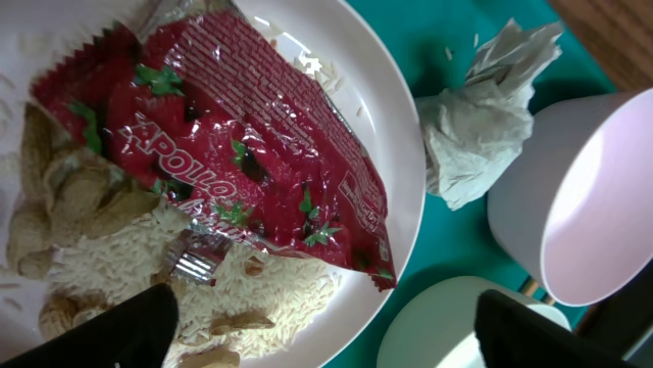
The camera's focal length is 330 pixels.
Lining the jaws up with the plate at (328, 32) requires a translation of 1 mm to the right and 69 mm up.
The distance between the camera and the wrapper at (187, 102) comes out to 88 mm.
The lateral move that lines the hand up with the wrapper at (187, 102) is 36 mm to the left.
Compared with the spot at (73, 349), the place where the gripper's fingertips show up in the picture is higher.
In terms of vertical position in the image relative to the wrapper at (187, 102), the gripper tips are further down.
